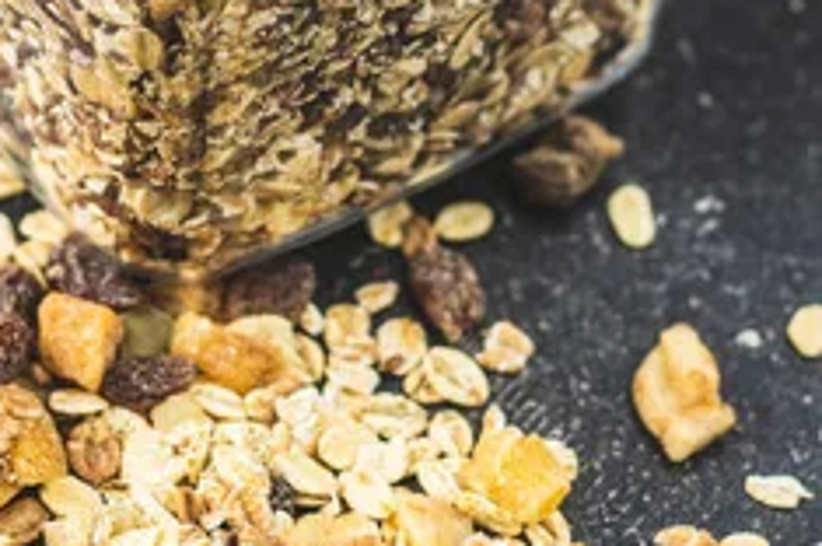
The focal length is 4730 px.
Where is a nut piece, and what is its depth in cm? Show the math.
Location: (680, 393)
Opposite edges: (673, 327), (690, 456)
Apparent size = √((690 − 673)² + (456 − 327)²) = 130 px
Real size ≈ 1.9 cm
Depth = focal length × real size / apparent size = 4730 × 1.9 / 130 = 69.1 cm
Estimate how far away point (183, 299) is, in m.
0.711
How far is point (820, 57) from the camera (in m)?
0.755
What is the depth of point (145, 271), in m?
0.707
